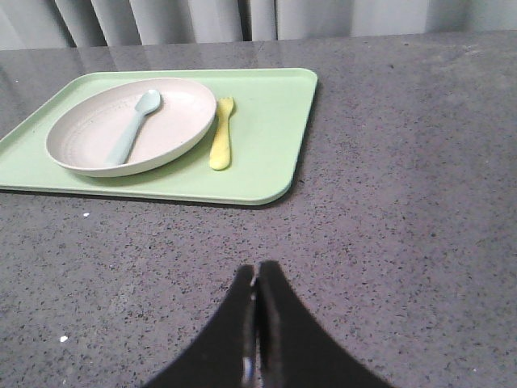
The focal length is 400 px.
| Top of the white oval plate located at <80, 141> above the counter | 31mm |
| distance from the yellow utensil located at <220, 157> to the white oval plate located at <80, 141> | 182mm |
